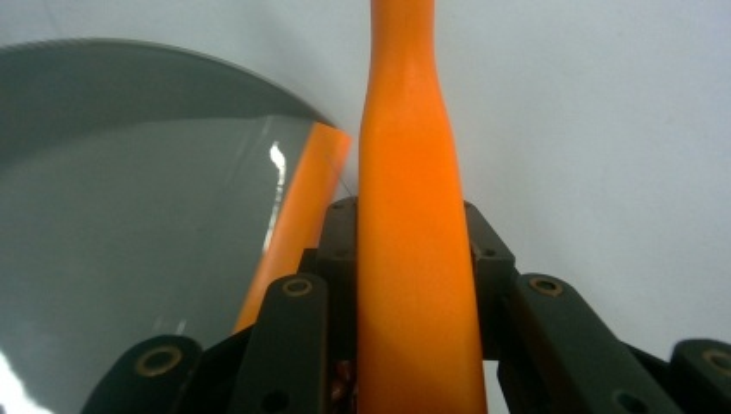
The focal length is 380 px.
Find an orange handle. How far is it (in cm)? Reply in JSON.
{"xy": [419, 357], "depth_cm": 6.7}
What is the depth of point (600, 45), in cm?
18.1
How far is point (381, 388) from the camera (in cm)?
6.6
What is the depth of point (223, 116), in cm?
16.9
